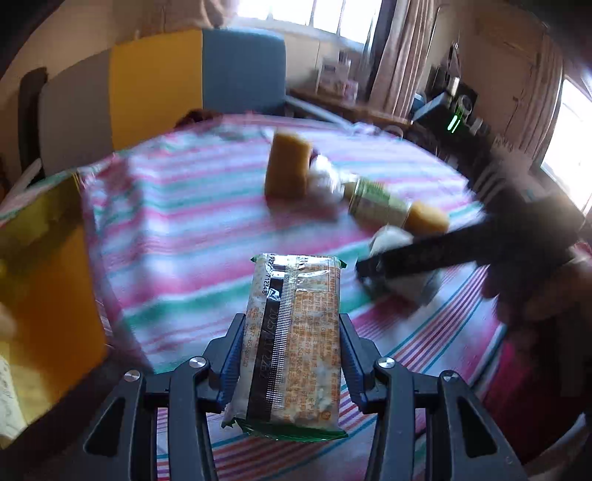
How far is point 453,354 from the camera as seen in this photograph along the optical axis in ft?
0.483

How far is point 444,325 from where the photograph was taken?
6.60 inches

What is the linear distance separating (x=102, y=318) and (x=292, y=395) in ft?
0.494

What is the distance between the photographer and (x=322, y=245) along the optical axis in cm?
21.8

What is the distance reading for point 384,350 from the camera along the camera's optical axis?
0.148 m

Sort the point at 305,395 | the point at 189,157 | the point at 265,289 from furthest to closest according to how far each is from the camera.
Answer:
the point at 189,157 > the point at 265,289 > the point at 305,395

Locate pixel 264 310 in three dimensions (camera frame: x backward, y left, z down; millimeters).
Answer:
(-107, 13, 25)

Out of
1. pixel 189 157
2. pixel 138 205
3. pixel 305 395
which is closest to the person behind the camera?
pixel 305 395

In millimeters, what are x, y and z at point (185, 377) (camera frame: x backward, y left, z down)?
(-64, 36, 41)

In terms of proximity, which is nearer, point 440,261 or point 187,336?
point 440,261

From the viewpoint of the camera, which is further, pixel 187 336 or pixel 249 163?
pixel 249 163

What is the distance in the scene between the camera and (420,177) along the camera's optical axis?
1.348ft

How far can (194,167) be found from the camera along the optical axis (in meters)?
0.287

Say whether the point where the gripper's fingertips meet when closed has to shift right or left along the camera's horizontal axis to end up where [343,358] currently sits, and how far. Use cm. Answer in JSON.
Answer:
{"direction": "right", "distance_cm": 2.4}

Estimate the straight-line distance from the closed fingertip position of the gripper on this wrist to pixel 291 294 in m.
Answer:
0.025

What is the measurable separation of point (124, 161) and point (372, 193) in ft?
1.182

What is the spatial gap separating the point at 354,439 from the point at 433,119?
0.194m

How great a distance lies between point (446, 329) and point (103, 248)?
1.096ft

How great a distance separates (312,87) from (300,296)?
1423mm

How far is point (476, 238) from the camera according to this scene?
0.254 feet

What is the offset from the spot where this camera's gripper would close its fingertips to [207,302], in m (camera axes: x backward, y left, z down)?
(-0.024, 0.060, -0.003)

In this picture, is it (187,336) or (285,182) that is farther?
(285,182)

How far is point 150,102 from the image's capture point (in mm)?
564

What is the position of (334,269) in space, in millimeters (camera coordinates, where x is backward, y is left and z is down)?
(-124, -24, 6)

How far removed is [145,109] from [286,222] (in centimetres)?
80.6

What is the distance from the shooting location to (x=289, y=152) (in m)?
0.224

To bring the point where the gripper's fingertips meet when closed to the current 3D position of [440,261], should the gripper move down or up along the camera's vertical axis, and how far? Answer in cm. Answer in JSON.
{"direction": "up", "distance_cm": 3.3}
